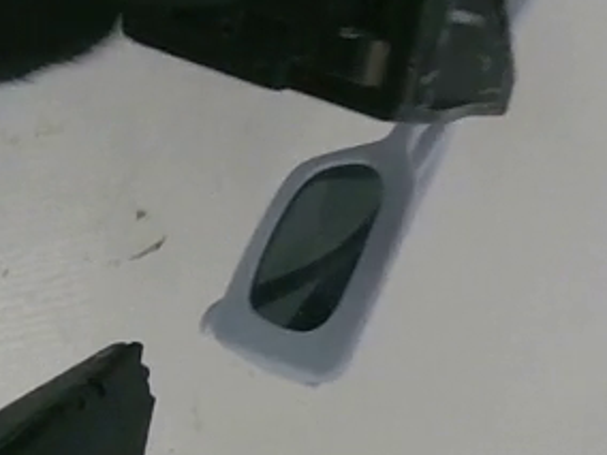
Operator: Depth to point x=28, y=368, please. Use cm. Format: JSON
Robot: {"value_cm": 40.8}
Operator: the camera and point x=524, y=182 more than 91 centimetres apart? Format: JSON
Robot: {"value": false}
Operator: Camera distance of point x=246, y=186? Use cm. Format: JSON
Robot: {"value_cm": 42.6}
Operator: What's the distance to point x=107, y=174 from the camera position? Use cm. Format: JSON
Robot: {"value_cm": 40.4}
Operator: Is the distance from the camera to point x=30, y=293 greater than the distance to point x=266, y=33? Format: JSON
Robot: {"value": true}
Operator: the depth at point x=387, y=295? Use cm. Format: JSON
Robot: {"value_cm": 46.3}
